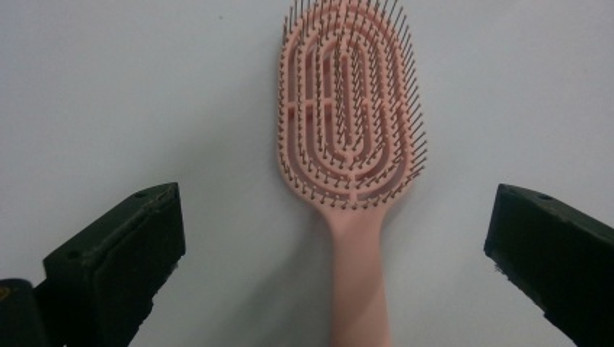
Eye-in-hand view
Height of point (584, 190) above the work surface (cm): 0
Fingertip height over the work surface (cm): 5
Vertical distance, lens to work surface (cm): 16
